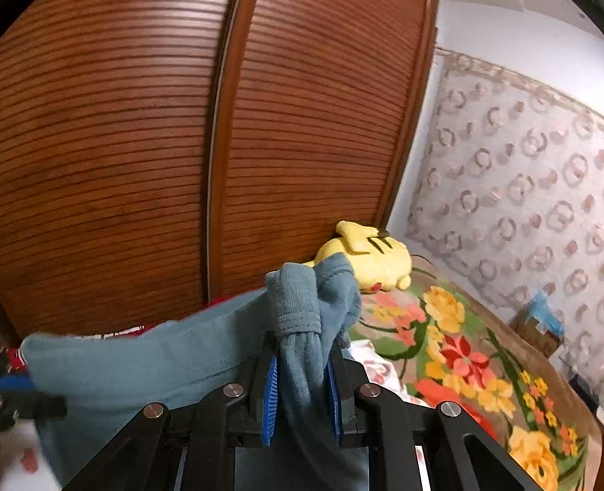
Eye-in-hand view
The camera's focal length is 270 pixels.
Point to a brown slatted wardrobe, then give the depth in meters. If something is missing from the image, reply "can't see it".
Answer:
(131, 151), 0.46 m
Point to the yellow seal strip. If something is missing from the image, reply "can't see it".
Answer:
can't see it
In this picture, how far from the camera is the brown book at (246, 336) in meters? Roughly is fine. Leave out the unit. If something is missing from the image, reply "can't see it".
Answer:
can't see it
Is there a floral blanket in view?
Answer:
yes
